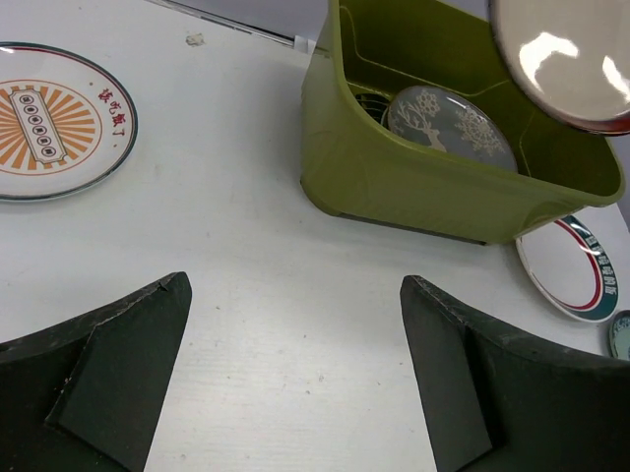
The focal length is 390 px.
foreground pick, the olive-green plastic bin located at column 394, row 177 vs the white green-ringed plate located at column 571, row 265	olive-green plastic bin
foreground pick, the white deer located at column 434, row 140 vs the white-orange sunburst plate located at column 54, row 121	white-orange sunburst plate
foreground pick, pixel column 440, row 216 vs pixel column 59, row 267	pixel column 59, row 267
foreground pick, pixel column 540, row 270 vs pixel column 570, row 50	pixel column 570, row 50
